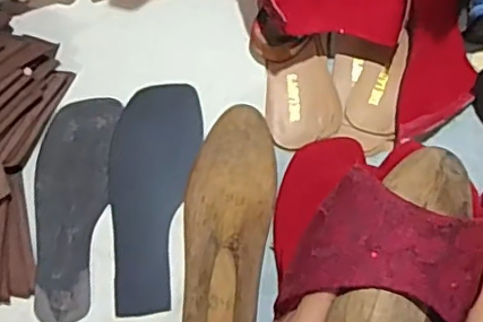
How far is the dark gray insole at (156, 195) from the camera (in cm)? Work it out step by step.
Endpoints: (169, 83), (125, 316)
Physical size ≈ 21.2 cm
Size in pixels = √((169 − 125)² + (316 − 83)²) = 237 px
Focal length ≈ 650 px
Distance from the camera = focal length × physical size ÷ size in pixels = 650 × 21.2 ÷ 237 = 58.1 cm
